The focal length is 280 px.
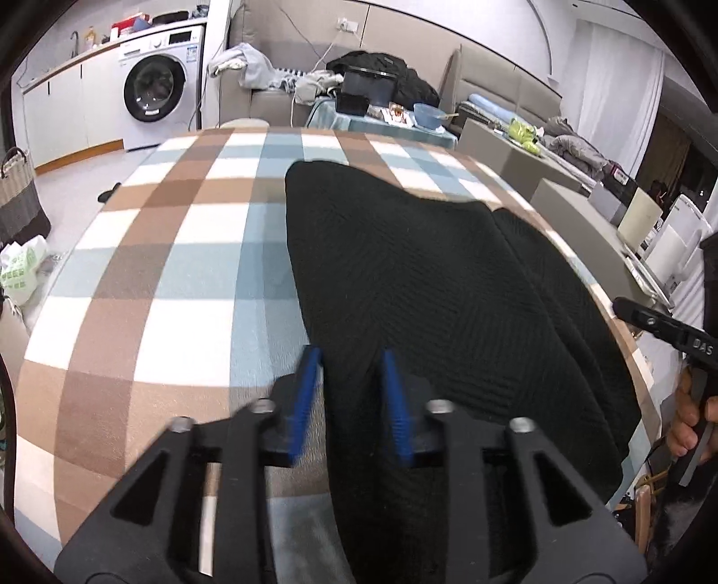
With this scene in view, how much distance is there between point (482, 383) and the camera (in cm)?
15.2

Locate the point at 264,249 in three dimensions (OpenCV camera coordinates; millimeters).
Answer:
(-71, -28, 227)

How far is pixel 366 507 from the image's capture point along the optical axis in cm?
10.0

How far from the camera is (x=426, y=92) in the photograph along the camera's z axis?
1.49 meters

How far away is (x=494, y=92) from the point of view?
2162 millimetres

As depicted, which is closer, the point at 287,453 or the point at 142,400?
the point at 287,453

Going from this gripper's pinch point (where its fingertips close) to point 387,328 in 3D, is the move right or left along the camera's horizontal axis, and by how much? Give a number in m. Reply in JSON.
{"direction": "right", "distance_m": 0.024}

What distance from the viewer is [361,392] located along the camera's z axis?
0.14 meters

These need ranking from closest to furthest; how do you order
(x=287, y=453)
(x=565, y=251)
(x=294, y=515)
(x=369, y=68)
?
(x=287, y=453)
(x=294, y=515)
(x=565, y=251)
(x=369, y=68)

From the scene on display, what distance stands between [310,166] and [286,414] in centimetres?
27.0

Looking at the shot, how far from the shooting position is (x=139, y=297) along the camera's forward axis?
0.544ft

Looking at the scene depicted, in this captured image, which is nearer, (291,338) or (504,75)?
(291,338)

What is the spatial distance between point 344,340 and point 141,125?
2.23 m

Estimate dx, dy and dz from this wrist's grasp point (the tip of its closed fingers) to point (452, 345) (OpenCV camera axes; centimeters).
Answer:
(6.8, 0.6, 3.7)

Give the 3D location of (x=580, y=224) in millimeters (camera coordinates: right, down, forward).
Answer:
(483, -120, 414)

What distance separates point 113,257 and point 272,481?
0.23m

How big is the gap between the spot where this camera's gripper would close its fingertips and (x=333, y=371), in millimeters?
19

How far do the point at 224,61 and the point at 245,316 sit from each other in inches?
71.09

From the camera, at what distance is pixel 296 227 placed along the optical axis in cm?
22.1

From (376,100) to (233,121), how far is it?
0.88 meters

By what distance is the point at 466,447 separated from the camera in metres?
0.06

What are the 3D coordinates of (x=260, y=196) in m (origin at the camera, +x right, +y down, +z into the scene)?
(-0.097, -0.095, 0.284)

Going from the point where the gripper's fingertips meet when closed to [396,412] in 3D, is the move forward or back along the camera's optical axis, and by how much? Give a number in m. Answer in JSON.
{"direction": "back", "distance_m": 0.045}

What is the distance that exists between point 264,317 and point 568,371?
0.752 feet

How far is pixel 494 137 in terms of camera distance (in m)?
0.82

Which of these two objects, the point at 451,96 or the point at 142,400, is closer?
the point at 142,400

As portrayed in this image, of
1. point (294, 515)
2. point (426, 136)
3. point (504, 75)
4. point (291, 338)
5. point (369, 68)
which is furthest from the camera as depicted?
point (504, 75)
